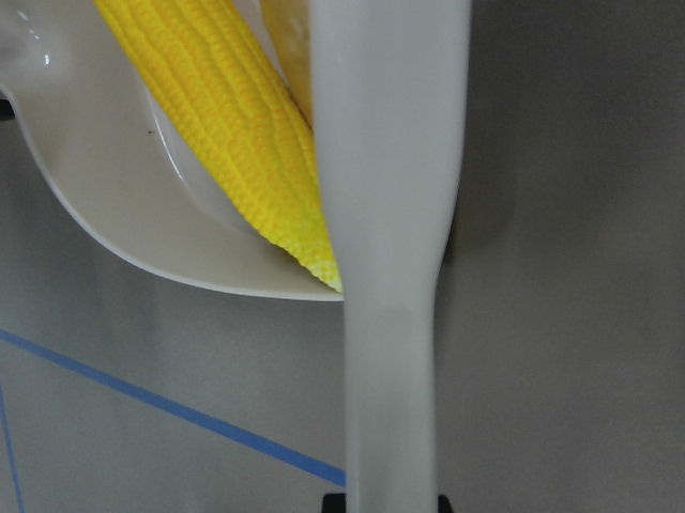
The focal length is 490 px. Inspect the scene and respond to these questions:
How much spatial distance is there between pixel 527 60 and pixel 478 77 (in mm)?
17

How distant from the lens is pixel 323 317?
0.802 ft

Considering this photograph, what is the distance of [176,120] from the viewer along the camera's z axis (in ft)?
0.690

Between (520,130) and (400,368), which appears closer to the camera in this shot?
(400,368)

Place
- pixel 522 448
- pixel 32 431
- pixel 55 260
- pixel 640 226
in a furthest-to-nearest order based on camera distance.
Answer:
pixel 32 431 > pixel 55 260 > pixel 522 448 > pixel 640 226

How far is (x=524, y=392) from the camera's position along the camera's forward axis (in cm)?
19.8

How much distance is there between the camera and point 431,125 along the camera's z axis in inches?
4.54

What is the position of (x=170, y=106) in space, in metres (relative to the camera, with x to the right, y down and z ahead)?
(-0.073, -0.063, 0.209)

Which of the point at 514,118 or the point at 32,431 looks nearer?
the point at 514,118

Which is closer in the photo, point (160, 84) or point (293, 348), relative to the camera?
point (160, 84)

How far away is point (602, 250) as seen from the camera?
6.77 inches

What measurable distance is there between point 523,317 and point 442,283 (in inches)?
1.36

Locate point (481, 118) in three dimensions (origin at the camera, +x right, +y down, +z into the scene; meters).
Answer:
(0.051, -0.051, 0.183)

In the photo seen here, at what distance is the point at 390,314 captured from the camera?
120 millimetres

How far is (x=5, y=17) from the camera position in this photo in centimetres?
22.3

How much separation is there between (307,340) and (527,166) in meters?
0.136

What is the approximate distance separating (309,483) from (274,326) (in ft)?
0.299

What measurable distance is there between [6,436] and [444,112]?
1.813ft

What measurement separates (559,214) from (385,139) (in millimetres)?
92

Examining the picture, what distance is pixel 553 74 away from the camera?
0.167 m

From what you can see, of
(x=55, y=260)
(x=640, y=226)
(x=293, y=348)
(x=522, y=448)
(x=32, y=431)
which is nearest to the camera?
(x=640, y=226)

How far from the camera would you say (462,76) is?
118mm

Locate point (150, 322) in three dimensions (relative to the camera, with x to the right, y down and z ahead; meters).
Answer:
(-0.125, 0.044, 0.321)
